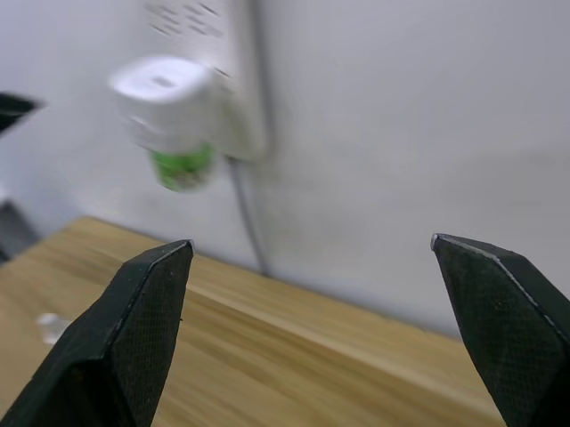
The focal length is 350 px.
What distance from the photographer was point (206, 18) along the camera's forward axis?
0.698 ft

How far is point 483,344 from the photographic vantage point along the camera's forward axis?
0.254 ft

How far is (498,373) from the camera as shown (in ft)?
0.24

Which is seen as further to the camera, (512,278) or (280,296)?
(280,296)

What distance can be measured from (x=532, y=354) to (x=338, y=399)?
26.1 cm

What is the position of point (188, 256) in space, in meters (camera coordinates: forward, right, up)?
(0.100, -0.027, -0.013)

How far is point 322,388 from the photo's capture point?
30.0 centimetres

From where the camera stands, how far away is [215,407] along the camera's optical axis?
0.29 m

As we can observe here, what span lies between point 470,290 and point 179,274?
0.07 meters

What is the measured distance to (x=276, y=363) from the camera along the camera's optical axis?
0.32m

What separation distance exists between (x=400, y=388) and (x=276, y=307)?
14.5 centimetres

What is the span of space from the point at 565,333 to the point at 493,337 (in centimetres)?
1.8

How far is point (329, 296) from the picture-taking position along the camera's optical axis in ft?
1.29

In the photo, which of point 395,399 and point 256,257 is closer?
point 395,399

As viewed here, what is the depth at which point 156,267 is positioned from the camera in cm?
7.8

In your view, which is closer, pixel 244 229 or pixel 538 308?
pixel 538 308

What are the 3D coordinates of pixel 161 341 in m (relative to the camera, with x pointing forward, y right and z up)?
(0.077, -0.027, -0.028)

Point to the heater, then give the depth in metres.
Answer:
(166, 88), 0.200 metres
